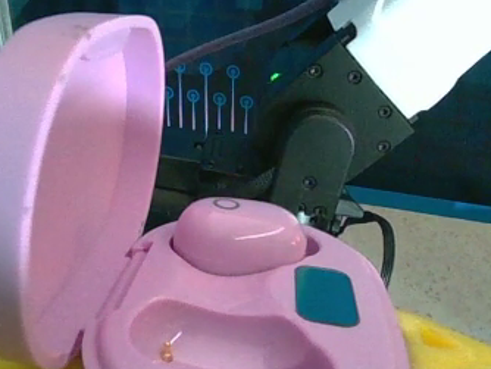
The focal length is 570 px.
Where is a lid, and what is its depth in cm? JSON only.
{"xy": [53, 256], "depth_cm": 8.5}
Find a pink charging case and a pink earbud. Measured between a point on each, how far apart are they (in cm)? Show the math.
Pink charging case: pixel (235, 337), depth ≈ 7.7 cm
Pink earbud: pixel (230, 237), depth ≈ 9.0 cm
Gap across the image ≈ 1.1 cm
Depth gap = 9.0 - 7.7 = 1.3 cm
Total distance = √(gap across the image² + depth gap²) = √(1.1² + 1.3²) = 1.7 cm
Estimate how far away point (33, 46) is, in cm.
6.7
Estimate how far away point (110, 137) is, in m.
0.103
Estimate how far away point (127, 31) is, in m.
0.088
